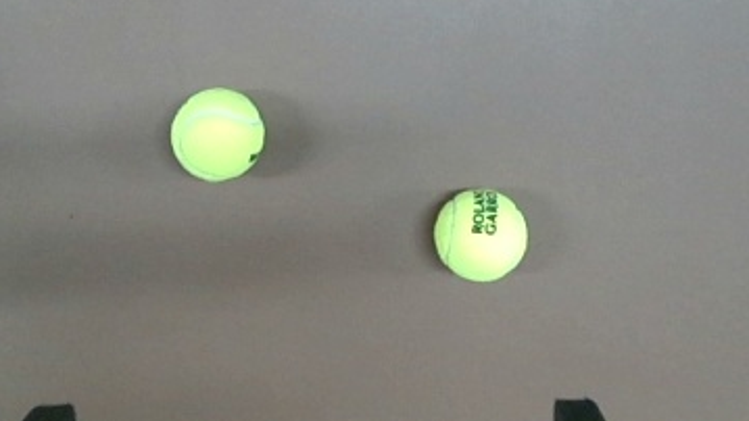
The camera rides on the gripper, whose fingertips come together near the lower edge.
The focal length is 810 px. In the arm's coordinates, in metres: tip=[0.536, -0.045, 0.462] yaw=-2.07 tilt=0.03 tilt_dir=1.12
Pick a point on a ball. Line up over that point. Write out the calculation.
Ball: pixel (478, 228)
Where the gripper would land: (368, 127)
Gap right in the picture ≈ 0.079 m
Gap up in the picture ≈ -0.066 m
Picture right, in the arm's axes = (cos(yaw), sin(yaw)) = (cos(-2.07), sin(-2.07)) = (-0.479, -0.878)
Picture up, in the arm's axes = (-sin(yaw), cos(yaw)) = (0.878, -0.479)
Move = gap right · picture right + gap up · picture up = 0.079 · (-0.479, -0.878) + (-0.066) · (0.878, -0.479) = (-0.096, -0.038) m
Target = tip + move = (0.536, -0.045) + (-0.096, -0.038) = (0.440, -0.083) m
Length of the move = √((-0.096)² + (-0.038)²) = 0.103 m
Already lined up (within 0.02 m)? 0.103 ≥ 0.02, so no
